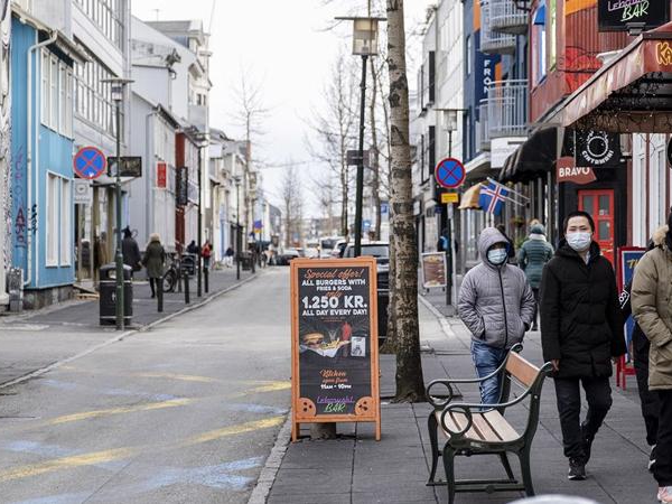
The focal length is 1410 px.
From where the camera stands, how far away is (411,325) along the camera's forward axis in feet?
45.6

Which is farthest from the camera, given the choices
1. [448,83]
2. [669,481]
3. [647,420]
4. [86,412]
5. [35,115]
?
[448,83]

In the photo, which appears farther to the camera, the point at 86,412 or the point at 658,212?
the point at 658,212

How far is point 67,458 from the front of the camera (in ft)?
36.5

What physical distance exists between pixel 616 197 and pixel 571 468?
24.3 metres

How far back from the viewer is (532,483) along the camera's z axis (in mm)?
9211

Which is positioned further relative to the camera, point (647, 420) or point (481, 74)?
point (481, 74)

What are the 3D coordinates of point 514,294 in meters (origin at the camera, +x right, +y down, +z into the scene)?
(1.36, 0.32, 10.75)

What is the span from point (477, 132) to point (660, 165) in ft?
86.1

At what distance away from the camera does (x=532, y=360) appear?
18.8m

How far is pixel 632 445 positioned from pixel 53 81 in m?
28.9

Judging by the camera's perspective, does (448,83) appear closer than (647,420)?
No

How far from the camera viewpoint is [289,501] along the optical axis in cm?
880

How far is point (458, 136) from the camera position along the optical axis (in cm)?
6072

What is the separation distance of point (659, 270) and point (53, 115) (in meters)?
30.6

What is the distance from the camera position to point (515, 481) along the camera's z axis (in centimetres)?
862

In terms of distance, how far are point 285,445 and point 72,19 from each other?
1180 inches

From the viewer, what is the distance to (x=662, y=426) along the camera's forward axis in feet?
27.6

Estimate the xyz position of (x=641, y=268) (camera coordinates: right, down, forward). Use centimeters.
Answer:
(182, 10, 842)

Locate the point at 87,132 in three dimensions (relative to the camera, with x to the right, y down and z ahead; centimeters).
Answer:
(-773, -372, 4401)

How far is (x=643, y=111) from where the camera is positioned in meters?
14.4

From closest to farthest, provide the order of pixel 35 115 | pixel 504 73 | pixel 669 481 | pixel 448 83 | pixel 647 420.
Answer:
pixel 669 481
pixel 647 420
pixel 35 115
pixel 504 73
pixel 448 83

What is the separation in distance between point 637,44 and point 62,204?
2993 centimetres
